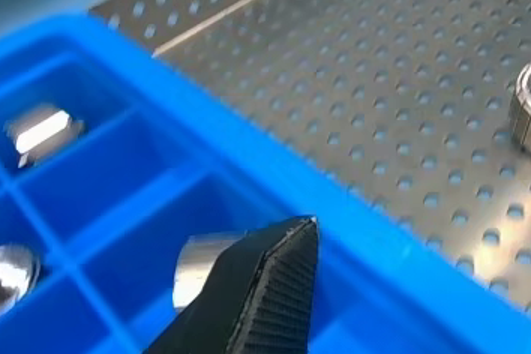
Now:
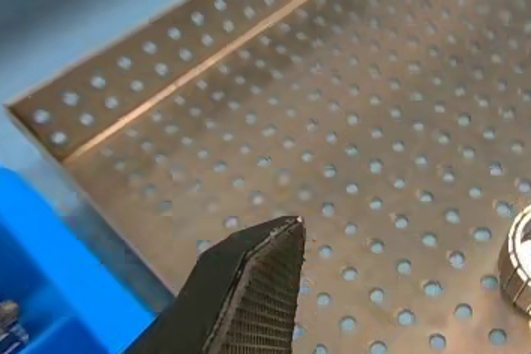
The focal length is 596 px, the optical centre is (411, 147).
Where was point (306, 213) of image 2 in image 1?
[341, 96]
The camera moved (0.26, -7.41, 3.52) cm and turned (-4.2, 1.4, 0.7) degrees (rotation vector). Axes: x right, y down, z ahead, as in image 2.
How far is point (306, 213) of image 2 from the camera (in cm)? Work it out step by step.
Match in image 1: (341, 96)
Lens distortion: small
Corrected for the turn = (341, 96) rotated by (4.2, -1.4, -0.7) degrees = (325, 52)
Shift in y = 52 - 213 = -161 px
Pixels from centre = 52 - 147 = -95 px
Depth = (focal length × move down - pixels from centre × move ahead) / shift = (596 × (-7.41) - (-95) × 3.52) / (-161) = (-4416.36 - (-334.4)) / (-161) = -4081.96 / (-161) = 25.4 cm
